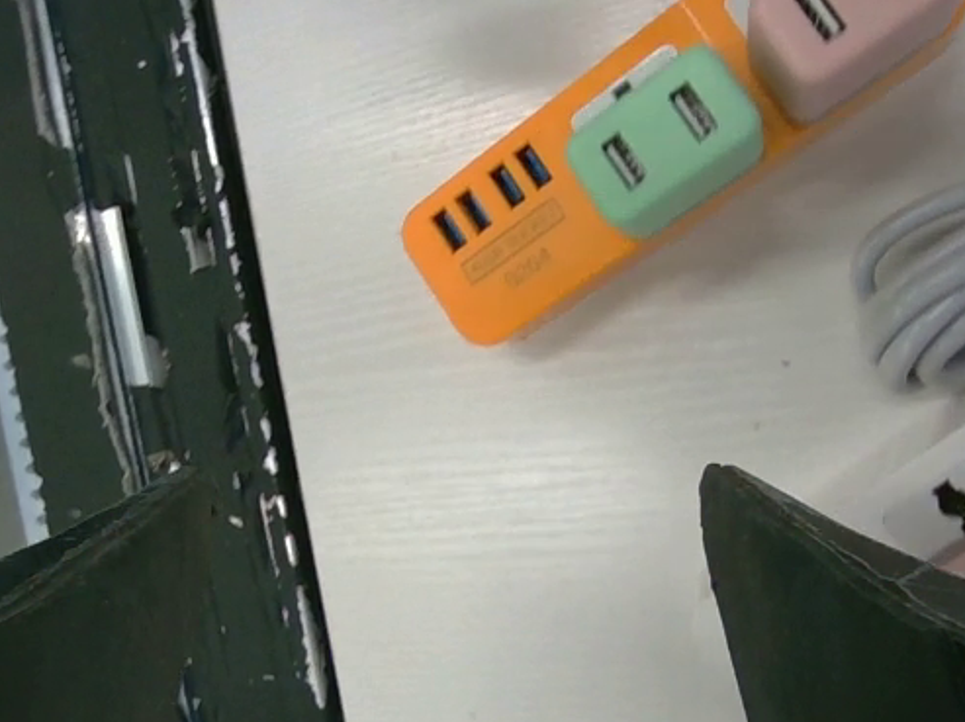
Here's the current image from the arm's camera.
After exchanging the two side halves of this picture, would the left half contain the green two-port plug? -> Yes.
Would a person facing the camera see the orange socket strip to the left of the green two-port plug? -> No.
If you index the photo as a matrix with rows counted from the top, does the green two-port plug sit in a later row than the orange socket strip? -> No.
